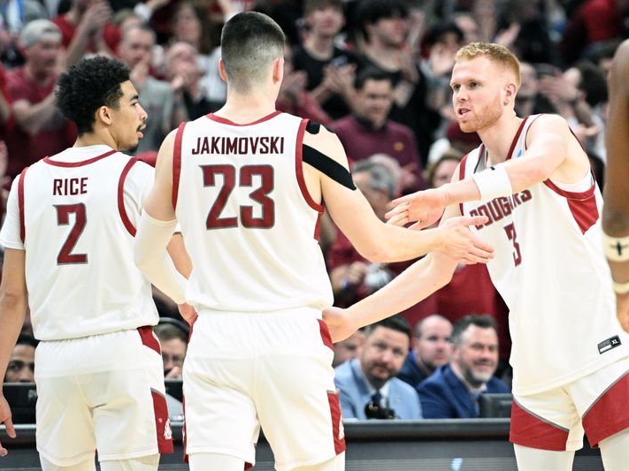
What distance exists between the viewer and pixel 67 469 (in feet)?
33.4

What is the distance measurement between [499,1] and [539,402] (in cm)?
1838

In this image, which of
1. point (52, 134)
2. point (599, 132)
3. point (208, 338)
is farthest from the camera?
point (599, 132)

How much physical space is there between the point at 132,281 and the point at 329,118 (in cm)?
1289

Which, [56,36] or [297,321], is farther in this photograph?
[56,36]

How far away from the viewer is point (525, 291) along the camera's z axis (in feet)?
33.5

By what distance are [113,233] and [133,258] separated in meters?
0.16

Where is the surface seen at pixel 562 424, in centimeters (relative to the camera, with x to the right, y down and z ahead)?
(114, 87, 1017)

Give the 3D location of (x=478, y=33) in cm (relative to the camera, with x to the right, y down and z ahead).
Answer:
(193, -238, 2604)

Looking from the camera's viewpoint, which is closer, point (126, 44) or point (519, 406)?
point (519, 406)

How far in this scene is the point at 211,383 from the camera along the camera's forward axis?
8.44 m

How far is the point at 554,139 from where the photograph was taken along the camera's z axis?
9.87 metres

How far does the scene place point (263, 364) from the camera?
27.4ft

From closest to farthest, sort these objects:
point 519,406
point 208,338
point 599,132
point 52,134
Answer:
1. point 208,338
2. point 519,406
3. point 52,134
4. point 599,132

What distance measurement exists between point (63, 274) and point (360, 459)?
10.6 ft

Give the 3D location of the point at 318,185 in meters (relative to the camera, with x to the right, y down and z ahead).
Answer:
(0.02, -0.20, 8.63)

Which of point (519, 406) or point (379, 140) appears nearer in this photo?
point (519, 406)

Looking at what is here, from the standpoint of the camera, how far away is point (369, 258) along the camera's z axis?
9.20m

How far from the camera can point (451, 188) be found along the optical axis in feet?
31.2

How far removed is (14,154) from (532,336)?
10.0m

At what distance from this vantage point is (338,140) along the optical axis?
8.70 meters

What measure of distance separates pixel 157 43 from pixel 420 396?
1004cm

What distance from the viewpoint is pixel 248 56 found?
8722mm
